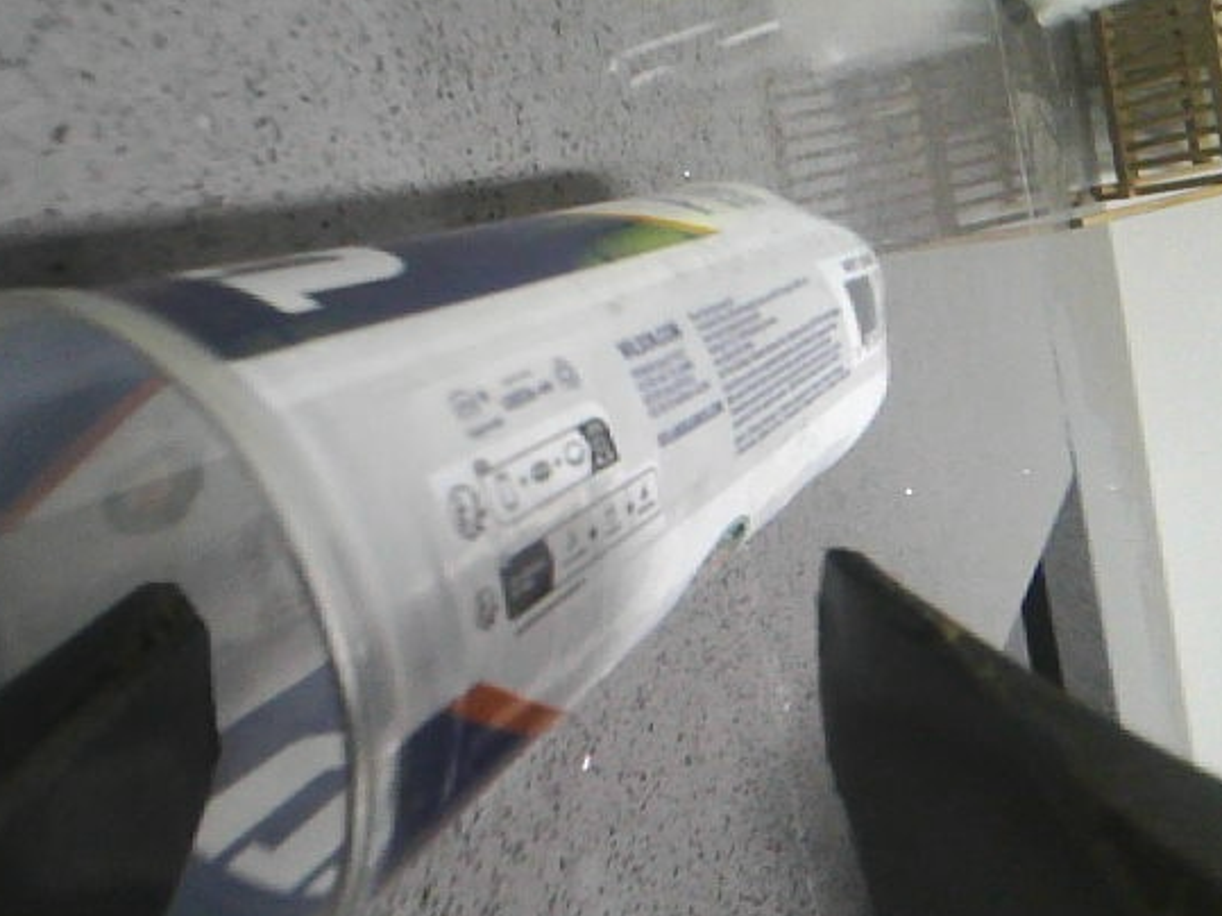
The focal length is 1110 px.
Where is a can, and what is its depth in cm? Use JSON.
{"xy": [429, 468], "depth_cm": 11.0}
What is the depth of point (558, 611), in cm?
12.4
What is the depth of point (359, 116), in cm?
21.0
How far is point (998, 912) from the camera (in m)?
0.082
